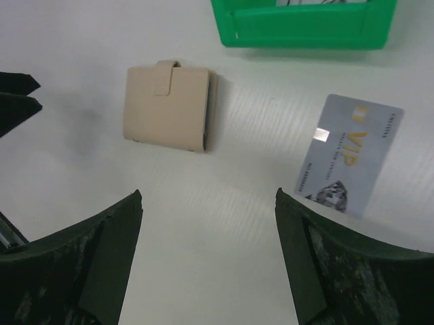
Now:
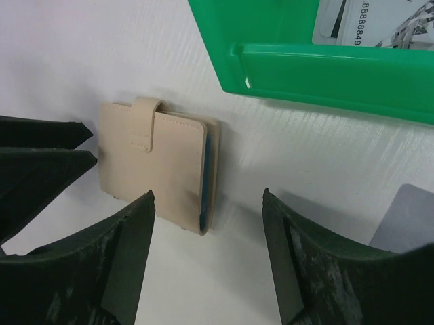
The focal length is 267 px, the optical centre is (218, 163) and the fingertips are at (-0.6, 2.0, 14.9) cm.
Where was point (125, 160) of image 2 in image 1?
[146, 107]
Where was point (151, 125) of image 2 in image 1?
[170, 76]
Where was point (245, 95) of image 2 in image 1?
[234, 47]
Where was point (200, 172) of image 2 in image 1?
[204, 102]
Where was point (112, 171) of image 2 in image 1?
[134, 119]
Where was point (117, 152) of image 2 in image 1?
[140, 102]
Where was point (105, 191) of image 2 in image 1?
[126, 138]
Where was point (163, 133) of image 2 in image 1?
[179, 80]
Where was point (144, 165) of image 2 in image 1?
[162, 106]
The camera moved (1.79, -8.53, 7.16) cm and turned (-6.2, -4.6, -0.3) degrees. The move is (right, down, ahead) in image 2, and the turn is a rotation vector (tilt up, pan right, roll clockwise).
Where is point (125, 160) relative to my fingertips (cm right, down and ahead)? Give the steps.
In image 1: (146, 107)
Lens distortion: small
With the camera's turn undone = (146, 107) rotated by (6.2, 4.6, 0.3) degrees = (167, 77)
Parallax in y = 77 - 160 = -83 px
Pixels from centre = 77 - 163 = -86 px
Depth = (focal length × move down - pixels from centre × move ahead) / parallax = (267 × (-8.53) - (-86) × 7.16) / (-83) = (-2277.51 - (-615.76)) / (-83) = -1661.75 / (-83) = 20.0 cm
Right of the camera = (x - centre x) × depth / focal length = (125 - 218) × 20.0 / 267 = -7.0 cm
Down from the camera = (y - centre y) × depth / focal length = (160 - 163) × 20.0 / 267 = -0.2 cm
Offset = (right, down, depth) - fingertips = (-7.0, -0.2, 20.0) - (-0.6, 2.0, 14.9) = (-6.4, -2.2, 5.1) cm
Between the fingers? no
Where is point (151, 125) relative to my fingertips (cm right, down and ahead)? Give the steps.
In image 1: (170, 76)
Lens distortion: small
With the camera's turn undone = (170, 76) rotated by (6.2, 4.6, 0.3) degrees = (191, 44)
Parallax in y = 44 - 125 = -81 px
Pixels from centre = 44 - 163 = -119 px
Depth = (focal length × move down - pixels from centre × move ahead) / parallax = (267 × (-8.53) - (-119) × 7.16) / (-81) = (-2277.51 - (-852.04)) / (-81) = -1425.47 / (-81) = 17.6 cm
Right of the camera = (x - centre x) × depth / focal length = (151 - 218) × 17.6 / 267 = -4.4 cm
Down from the camera = (y - centre y) × depth / focal length = (125 - 163) × 17.6 / 267 = -2.5 cm
Offset = (right, down, depth) - fingertips = (-4.4, -2.5, 17.6) - (-0.6, 2.0, 14.9) = (-3.8, -4.5, 2.7) cm
Between the fingers? no
